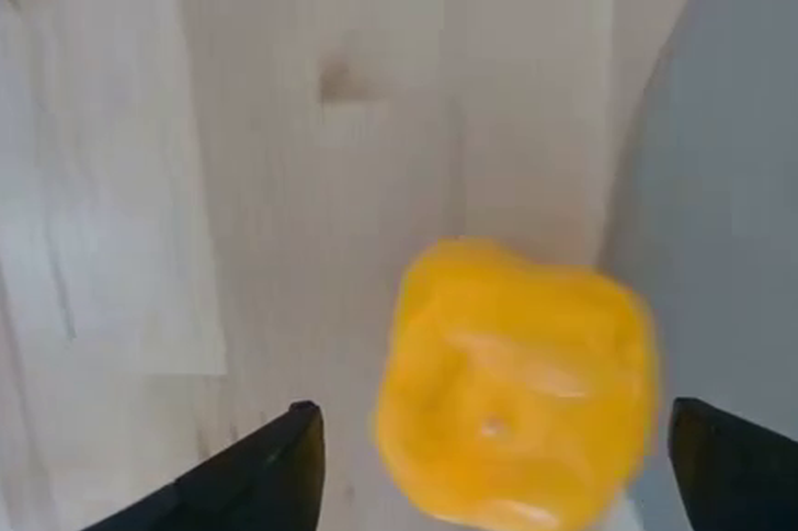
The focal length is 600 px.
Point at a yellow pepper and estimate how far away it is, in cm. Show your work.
Pixel: (517, 403)
Edge pixels: (388, 361), (650, 426)
Size in the image = sqrt((650 - 388)^2 + (426 - 361)^2) = 270 px
Real size: about 6.3 cm
Distance = focal length * real size / size in the image = 600 * 6.3 / 270 = 14.0 cm
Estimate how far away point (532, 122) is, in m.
0.181
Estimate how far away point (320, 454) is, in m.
0.101
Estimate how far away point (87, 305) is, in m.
0.228
